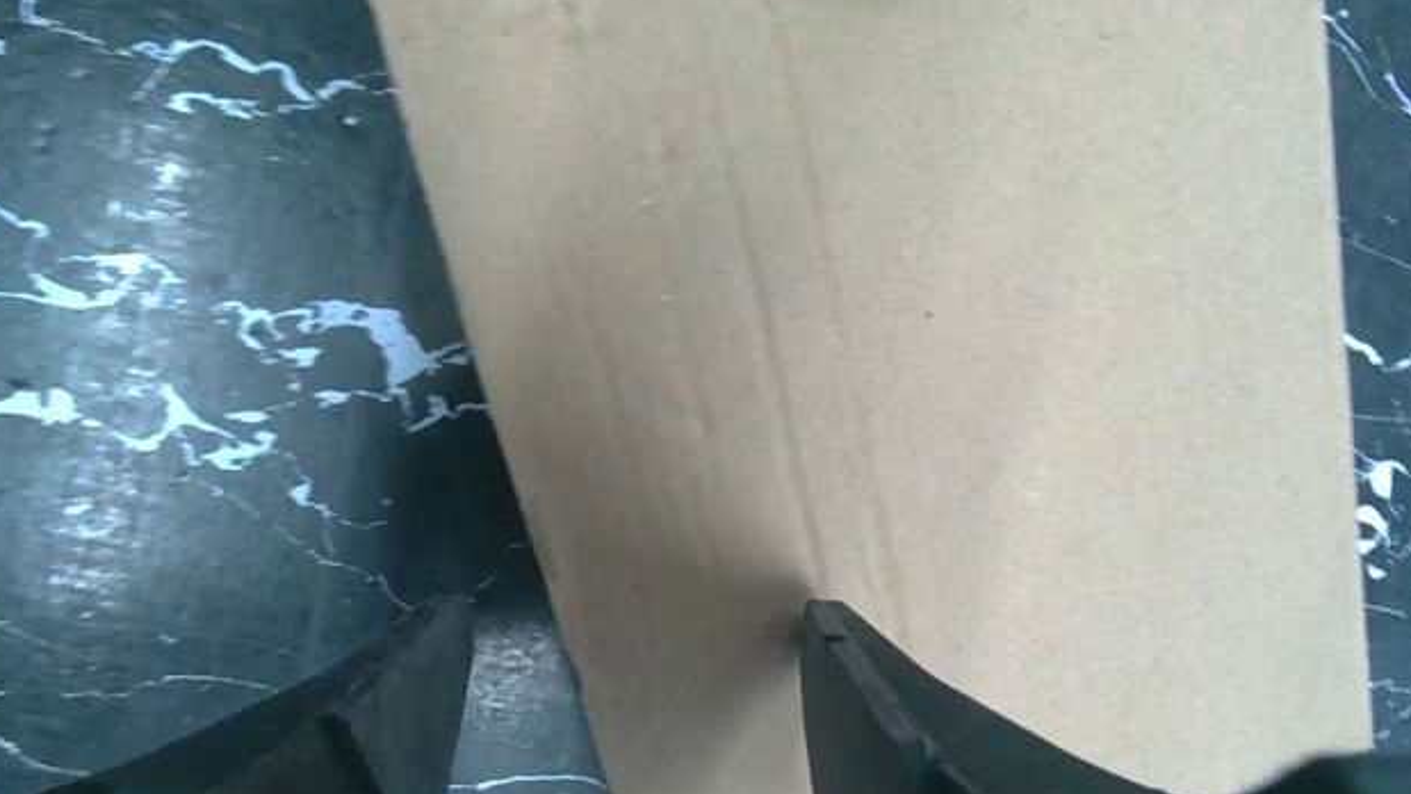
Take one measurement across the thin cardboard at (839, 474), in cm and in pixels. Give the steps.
True size ≈ 14.6 cm
Edge pixels: (521, 496), (1349, 439)
Apparent size = √((1349 − 521)² + (496 − 439)²) = 830 px
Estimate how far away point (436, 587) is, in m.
0.19
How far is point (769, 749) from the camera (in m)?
0.17
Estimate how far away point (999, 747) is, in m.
0.09
